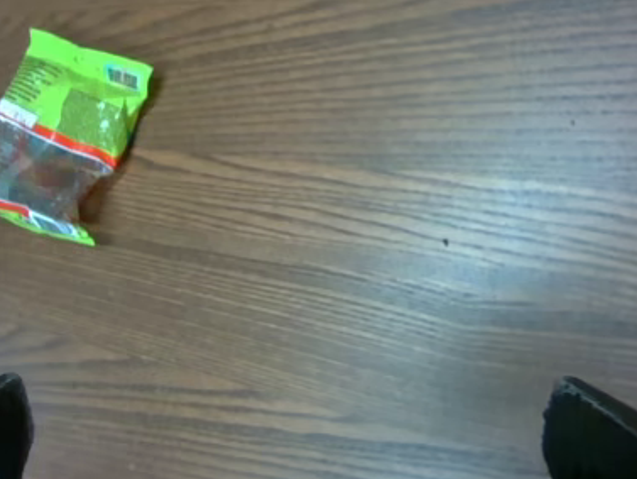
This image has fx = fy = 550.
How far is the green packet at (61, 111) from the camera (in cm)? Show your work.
Physical size ≈ 15.5 cm
Edges: (20, 224), (84, 48)
Size in the image = √((84 − 20)² + (224 − 48)²) = 187 px
Depth = focal length × physical size ÷ size in the image = 550 × 15.5 ÷ 187 = 45.6 cm
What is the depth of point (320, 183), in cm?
38.7
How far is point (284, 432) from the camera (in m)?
0.377
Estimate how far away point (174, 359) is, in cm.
41.6
